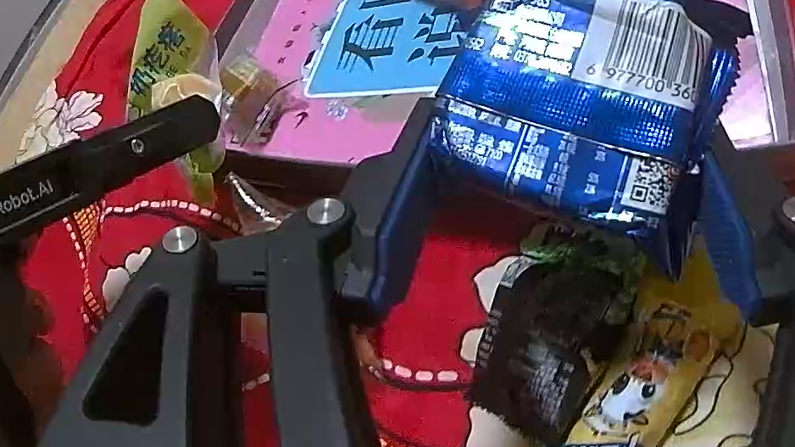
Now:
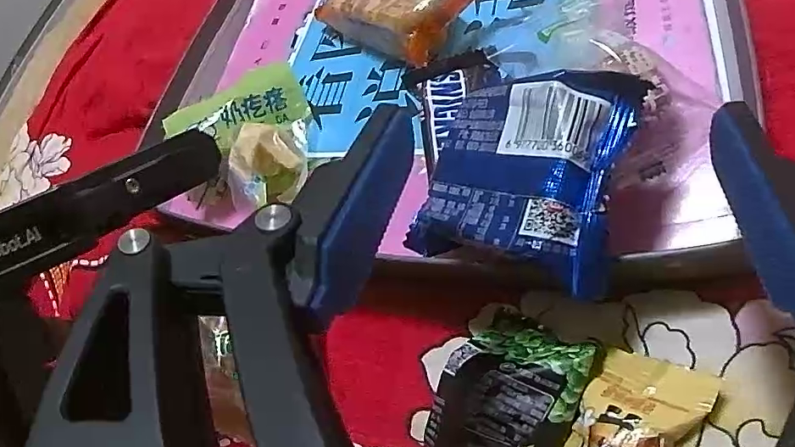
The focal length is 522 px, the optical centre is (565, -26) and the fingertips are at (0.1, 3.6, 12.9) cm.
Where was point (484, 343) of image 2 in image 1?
[539, 256]
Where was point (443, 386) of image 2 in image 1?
[499, 299]
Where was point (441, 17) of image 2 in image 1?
out of view
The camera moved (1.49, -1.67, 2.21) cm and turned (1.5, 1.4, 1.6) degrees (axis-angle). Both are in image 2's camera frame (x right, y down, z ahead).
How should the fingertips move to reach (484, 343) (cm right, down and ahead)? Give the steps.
In image 1: (539, 256)
Lens distortion: too large to triangulate
Depth by eye ≈ 13.0 cm
Right of the camera ≈ -2.5 cm
Down from the camera ≈ 11.4 cm
From the fingertips = (right, down, depth) − fingertips = (-2.5, 11.4, 13.0) − (0.1, 3.6, 12.9) = (-2.6, 7.8, 0.1) cm
If I closed now, would that point be between the fingertips? no
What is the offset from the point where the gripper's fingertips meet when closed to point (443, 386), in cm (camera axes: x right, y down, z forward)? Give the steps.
In image 1: (499, 299)
Lens distortion: too large to triangulate
Depth by eye ≈ 11.5 cm
Right of the camera ≈ -3.6 cm
Down from the camera ≈ 12.1 cm
From the fingertips = (right, down, depth) − fingertips = (-3.6, 12.1, 11.5) − (0.1, 3.6, 12.9) = (-3.7, 8.5, -1.4) cm
If I closed now, would that point be between the fingertips? no
